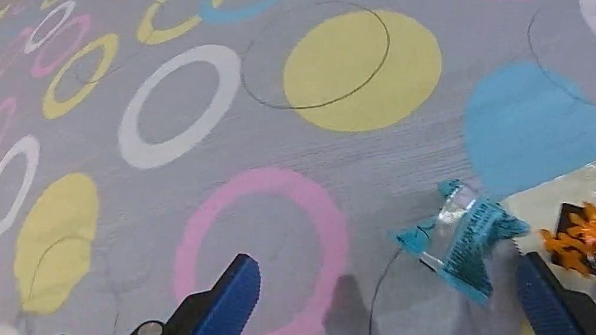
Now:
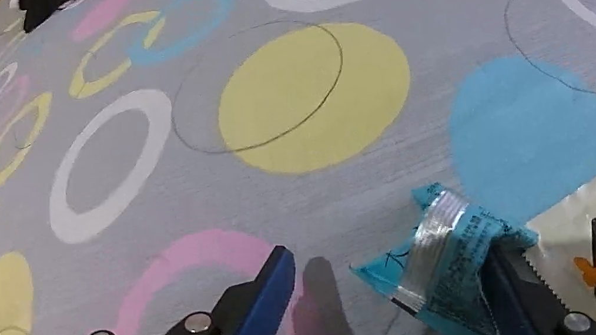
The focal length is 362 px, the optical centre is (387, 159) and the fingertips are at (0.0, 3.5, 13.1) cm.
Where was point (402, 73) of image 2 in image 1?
[435, 64]
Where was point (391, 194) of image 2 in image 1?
[417, 158]
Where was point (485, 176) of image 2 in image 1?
[488, 160]
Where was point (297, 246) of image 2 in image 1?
[342, 189]
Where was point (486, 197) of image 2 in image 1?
[487, 175]
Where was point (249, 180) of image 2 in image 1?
[307, 133]
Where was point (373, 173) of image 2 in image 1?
[404, 140]
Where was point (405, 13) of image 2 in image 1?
[446, 10]
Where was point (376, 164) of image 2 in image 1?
[407, 134]
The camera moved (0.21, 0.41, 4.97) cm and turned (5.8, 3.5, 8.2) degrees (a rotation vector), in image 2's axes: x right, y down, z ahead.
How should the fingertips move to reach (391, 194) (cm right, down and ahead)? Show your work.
Match in image 1: (417, 158)
Lens distortion: small
With the camera's turn undone = (417, 158) rotated by (-5.8, -3.5, -8.2) degrees = (397, 192)
Shift in x = 397 - 391 = 6 px, too small to triangulate
Depth by eye: about 14.9 cm
Right of the camera = (x - centre x) * depth / focal length = (391 - 387) * 14.9 / 362 = 0.2 cm
Down from the camera = (y - centre y) * depth / focal length = (194 - 159) * 14.9 / 362 = 1.4 cm
Offset = (right, down, depth) - fingertips = (0.2, 1.4, 14.9) - (0.0, 3.5, 13.1) = (0.2, -2.1, 1.8) cm
Between the fingers? no
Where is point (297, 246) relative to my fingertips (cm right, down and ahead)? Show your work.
Match in image 1: (342, 189)
Lens distortion: too large to triangulate
Depth by eye: about 13.7 cm
Right of the camera: about -3.6 cm
Down from the camera: about 3.4 cm
Offset = (right, down, depth) - fingertips = (-3.6, 3.4, 13.7) - (0.0, 3.5, 13.1) = (-3.6, -0.1, 0.6) cm
Between the fingers? maybe
